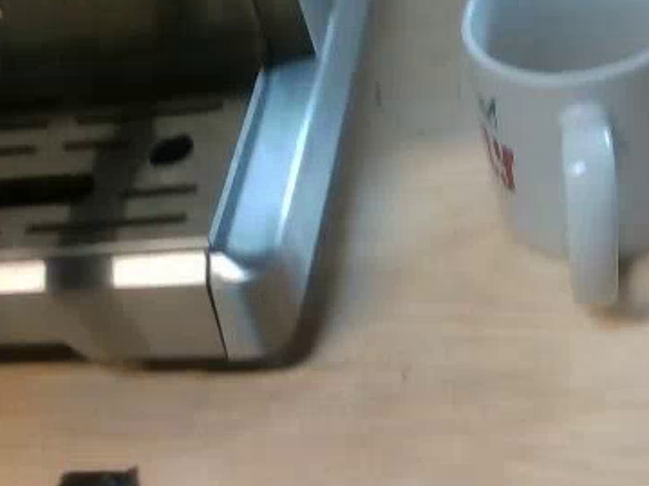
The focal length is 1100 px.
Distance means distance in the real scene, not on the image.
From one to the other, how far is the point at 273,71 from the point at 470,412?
17.2cm

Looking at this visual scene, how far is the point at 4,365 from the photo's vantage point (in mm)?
467

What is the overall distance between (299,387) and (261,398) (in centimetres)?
1.5

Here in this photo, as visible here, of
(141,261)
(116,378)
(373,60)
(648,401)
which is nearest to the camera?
(648,401)

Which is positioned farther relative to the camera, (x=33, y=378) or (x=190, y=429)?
(x=33, y=378)

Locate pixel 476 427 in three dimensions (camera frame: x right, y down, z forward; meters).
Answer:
(0.054, 0.066, 0.388)

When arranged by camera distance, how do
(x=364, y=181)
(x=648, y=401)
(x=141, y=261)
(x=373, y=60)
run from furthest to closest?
(x=373, y=60), (x=364, y=181), (x=141, y=261), (x=648, y=401)

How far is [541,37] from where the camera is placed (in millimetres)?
436

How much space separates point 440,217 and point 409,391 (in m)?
0.089

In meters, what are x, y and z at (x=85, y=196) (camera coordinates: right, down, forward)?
(-0.096, -0.019, 0.453)

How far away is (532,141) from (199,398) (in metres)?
0.161

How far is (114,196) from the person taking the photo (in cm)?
43.6

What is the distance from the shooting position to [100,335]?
424 millimetres

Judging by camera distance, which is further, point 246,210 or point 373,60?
point 373,60

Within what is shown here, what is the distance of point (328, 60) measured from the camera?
18.96 inches

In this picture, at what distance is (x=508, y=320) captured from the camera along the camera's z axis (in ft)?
1.369

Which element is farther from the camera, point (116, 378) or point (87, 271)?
point (116, 378)

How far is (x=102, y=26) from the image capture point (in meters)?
0.484

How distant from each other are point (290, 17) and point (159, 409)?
17.0 cm

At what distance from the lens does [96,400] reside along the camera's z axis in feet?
1.449

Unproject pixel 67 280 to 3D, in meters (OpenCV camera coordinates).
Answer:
(-0.094, 0.014, 0.412)

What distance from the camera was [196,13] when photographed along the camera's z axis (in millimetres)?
472

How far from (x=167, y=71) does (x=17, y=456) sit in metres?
0.174
